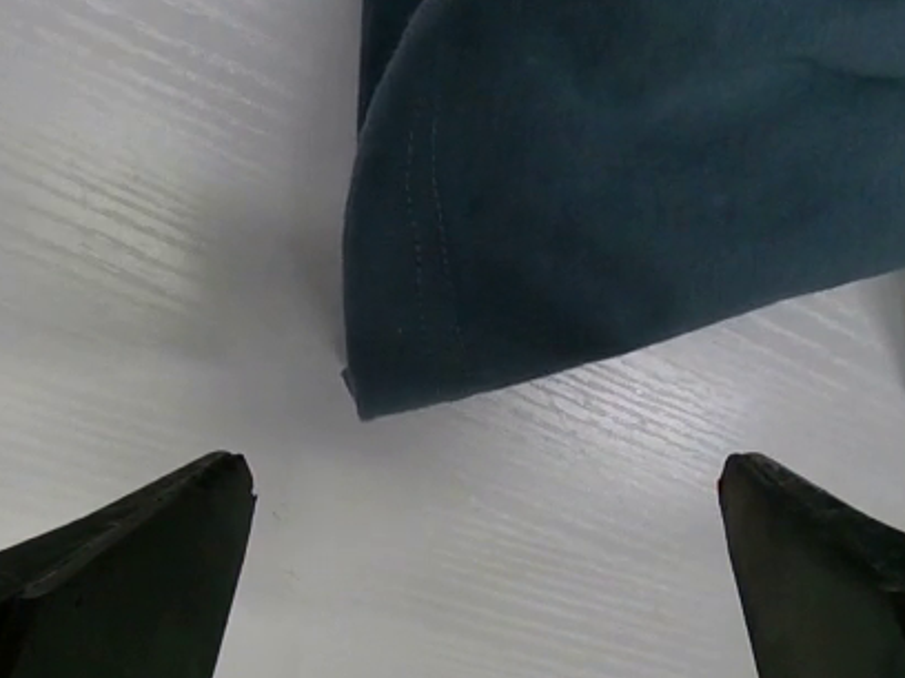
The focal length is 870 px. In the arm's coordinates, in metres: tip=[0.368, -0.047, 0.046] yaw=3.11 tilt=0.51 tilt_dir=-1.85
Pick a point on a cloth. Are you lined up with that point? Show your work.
Cloth: pixel (693, 78)
Where the gripper would land: (470, 398)
Offset right in the picture ≈ 0.041 m
Offset up in the picture ≈ 0.060 m
Picture right, in the arm's axes = (cos(yaw), sin(yaw)) = (cos(3.11), sin(3.11)) = (-1.000, 0.032)
Picture up, in the arm's axes = (-sin(yaw), cos(yaw)) = (-0.032, -1.000)
Move = offset right × picture right + offset up × picture up = 0.041 × (-1.000, 0.032) + 0.060 × (-0.032, -1.000) = (-0.043, -0.059) m
Target = tip + move = (0.368, -0.047) + (-0.043, -0.059) = (0.325, -0.106) m
Length of the move = √((-0.043)² + (-0.059)²) = 0.073 m
Lined up (within 0.02 m)? 0.073 ≥ 0.02, so no
